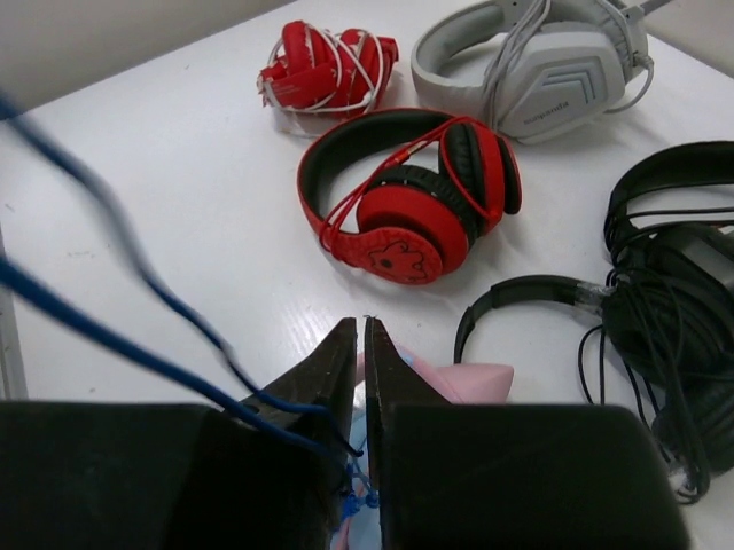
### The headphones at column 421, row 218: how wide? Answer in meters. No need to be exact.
about 0.14m

